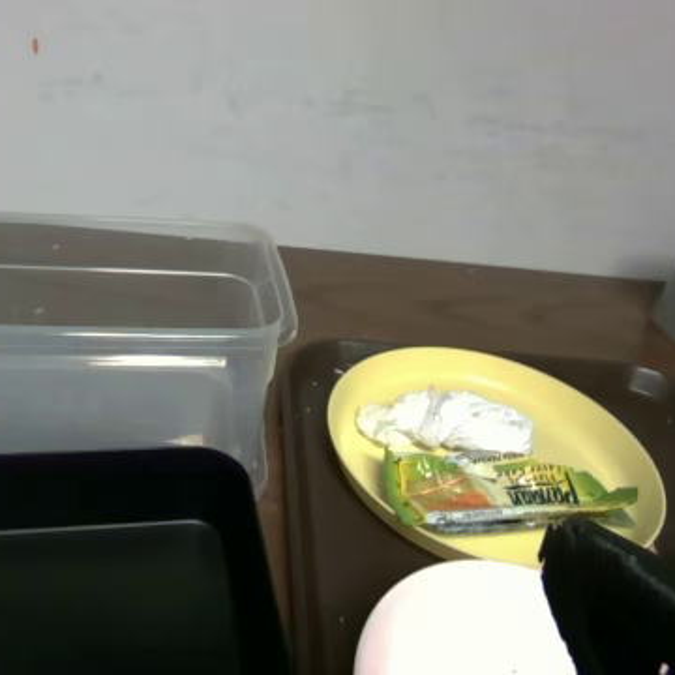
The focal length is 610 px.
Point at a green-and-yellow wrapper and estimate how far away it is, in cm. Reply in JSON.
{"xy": [454, 497], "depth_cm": 31.1}
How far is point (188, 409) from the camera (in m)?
0.304
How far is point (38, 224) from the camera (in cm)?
36.9
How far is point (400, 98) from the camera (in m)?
0.533
